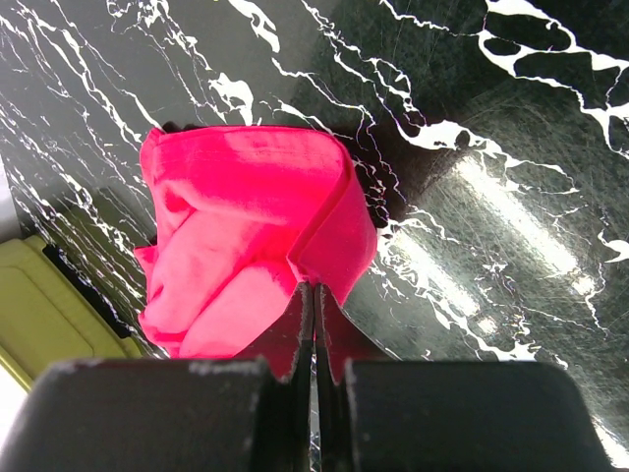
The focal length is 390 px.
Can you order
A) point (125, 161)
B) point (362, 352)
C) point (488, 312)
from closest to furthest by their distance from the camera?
point (362, 352) < point (488, 312) < point (125, 161)

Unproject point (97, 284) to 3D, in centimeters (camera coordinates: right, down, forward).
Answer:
(-39.6, 8.0, 68.6)

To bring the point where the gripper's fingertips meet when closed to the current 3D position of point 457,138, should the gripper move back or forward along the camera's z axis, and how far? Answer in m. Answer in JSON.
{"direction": "forward", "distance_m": 0.040}

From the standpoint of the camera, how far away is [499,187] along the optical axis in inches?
7.49

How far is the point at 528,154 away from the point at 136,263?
0.49 metres

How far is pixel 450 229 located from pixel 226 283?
0.646ft

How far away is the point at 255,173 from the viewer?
0.27m

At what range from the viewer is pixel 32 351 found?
645 mm

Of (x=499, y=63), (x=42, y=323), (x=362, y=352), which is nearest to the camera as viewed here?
(x=362, y=352)

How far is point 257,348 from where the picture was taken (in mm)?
84

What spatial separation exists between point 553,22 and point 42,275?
2.751 ft

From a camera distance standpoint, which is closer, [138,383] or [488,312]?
[138,383]

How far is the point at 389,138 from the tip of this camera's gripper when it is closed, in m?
0.10

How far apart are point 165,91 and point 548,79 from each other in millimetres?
260

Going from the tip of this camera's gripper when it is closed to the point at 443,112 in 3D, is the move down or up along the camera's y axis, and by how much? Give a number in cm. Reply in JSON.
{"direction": "up", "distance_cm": 8.1}

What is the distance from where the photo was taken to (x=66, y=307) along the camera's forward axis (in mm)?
707

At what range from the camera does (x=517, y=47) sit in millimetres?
156

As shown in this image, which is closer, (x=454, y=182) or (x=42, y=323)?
(x=454, y=182)

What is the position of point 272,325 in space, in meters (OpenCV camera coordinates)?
(-0.012, 0.022, 0.099)

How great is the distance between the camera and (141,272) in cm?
53.2

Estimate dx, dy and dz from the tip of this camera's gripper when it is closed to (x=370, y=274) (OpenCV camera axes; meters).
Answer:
(0.039, 0.005, 0.127)

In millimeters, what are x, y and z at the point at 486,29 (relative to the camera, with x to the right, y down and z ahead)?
(70, -88, 159)

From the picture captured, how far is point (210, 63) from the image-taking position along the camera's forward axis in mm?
255

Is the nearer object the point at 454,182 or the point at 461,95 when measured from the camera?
the point at 461,95

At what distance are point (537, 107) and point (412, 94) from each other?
0.06 meters

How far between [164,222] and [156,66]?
5.16 inches

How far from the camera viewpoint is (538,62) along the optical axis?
154 mm
